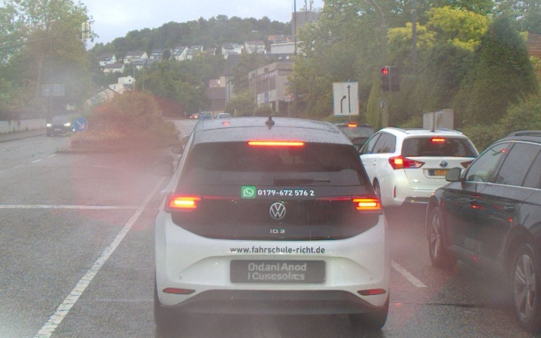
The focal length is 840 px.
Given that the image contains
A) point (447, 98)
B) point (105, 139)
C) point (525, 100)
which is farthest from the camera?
point (105, 139)

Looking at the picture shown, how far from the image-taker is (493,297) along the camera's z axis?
308 inches

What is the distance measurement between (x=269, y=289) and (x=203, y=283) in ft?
1.49

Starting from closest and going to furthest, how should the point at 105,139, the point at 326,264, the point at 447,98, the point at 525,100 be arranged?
the point at 326,264 < the point at 525,100 < the point at 447,98 < the point at 105,139

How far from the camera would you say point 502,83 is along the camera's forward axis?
84.6 feet

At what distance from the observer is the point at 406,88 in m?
32.5

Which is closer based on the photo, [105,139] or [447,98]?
[447,98]

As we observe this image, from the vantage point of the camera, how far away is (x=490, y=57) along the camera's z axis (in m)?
26.4

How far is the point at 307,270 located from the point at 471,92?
22.2m

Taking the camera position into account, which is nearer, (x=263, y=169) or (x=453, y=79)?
(x=263, y=169)

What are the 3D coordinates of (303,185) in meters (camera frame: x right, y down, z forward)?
(0.23, 0.11, 5.89)

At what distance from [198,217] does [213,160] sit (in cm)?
41

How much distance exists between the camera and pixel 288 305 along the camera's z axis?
573 centimetres

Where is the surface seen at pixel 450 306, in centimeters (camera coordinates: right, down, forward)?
(153, 112, 729)

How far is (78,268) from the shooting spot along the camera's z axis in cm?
874

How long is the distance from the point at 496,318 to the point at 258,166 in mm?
2322

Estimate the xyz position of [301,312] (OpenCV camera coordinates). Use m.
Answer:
(0.21, 0.93, 5.75)

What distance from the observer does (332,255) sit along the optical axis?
577cm

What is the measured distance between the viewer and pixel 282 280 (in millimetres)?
5756

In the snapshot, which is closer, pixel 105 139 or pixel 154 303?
pixel 154 303

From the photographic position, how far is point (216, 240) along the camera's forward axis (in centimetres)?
582

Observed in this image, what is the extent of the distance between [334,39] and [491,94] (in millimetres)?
30914

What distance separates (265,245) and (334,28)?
52268 mm
